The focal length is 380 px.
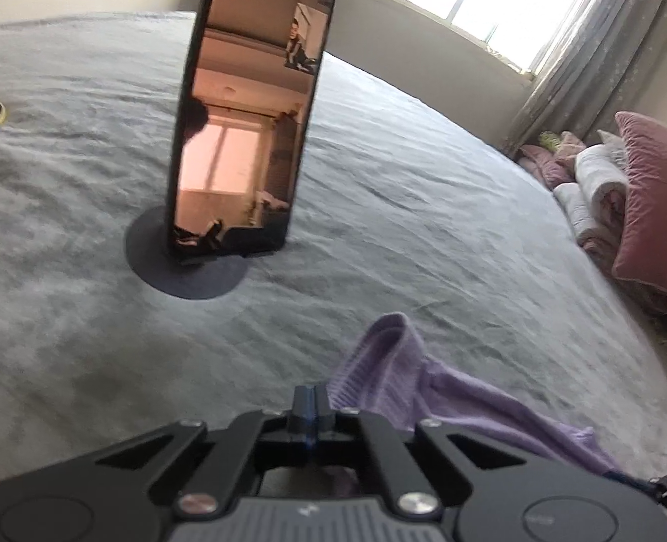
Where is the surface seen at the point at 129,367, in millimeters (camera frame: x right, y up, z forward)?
(-96, -44, 155)

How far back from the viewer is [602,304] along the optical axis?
64.7 cm

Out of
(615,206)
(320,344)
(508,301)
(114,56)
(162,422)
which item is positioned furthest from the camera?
(615,206)

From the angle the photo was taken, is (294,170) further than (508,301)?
No

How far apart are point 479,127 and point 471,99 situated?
20.3cm

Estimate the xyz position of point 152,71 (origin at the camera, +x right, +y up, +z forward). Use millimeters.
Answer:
(-257, 302, 450)

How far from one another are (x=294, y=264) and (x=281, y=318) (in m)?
0.055

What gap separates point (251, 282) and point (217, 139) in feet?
0.344

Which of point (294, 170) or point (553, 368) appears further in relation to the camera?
point (553, 368)

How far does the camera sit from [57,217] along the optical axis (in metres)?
0.194

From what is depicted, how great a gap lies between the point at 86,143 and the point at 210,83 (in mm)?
195

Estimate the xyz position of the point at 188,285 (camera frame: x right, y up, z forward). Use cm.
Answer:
(-8.8, -0.8, 21.8)

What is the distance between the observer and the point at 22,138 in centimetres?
23.0

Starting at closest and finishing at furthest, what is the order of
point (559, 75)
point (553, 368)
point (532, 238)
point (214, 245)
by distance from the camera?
1. point (214, 245)
2. point (553, 368)
3. point (532, 238)
4. point (559, 75)

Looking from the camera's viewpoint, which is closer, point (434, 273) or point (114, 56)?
point (434, 273)

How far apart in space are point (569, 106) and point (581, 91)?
0.151 m

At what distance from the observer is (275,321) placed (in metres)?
0.224

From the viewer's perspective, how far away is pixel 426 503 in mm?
58

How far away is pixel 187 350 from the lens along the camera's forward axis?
0.180m

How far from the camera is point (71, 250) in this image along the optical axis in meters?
0.184

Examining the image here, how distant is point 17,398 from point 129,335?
68 mm

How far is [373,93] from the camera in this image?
1.031 meters

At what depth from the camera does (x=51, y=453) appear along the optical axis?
4.11 inches
